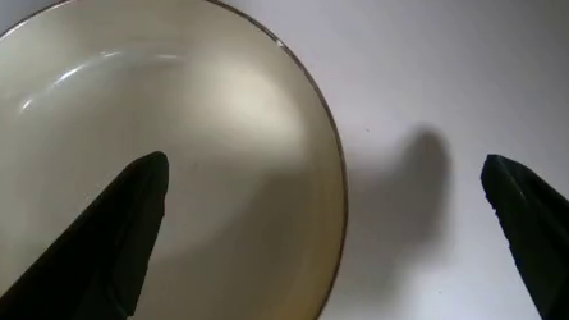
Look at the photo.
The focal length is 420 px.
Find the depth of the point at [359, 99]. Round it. It's roughly 7in from the lens.
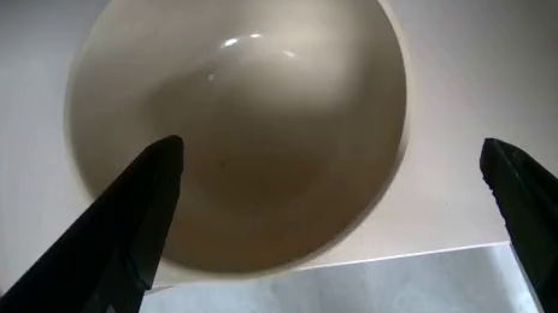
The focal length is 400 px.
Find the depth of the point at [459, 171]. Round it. It's roughly 8in from the lens.
